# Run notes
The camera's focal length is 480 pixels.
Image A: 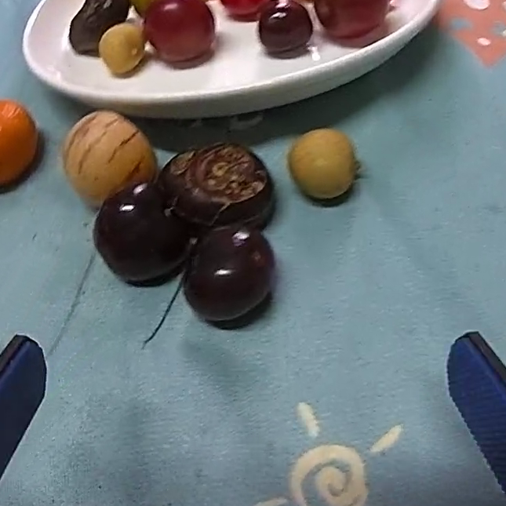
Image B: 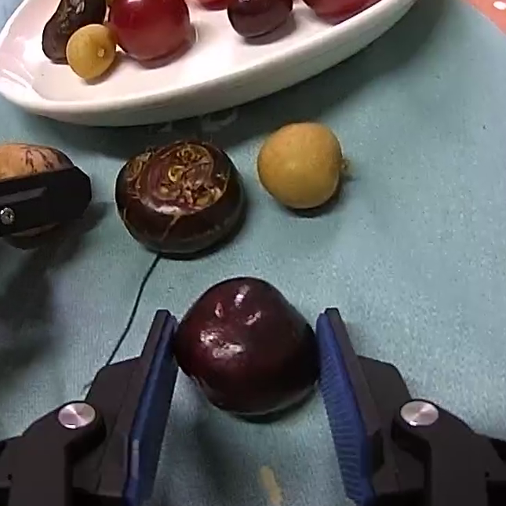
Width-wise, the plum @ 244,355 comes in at 4 cm.
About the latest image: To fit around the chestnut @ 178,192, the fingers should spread 4 cm.
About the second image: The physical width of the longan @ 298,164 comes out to 3 cm.
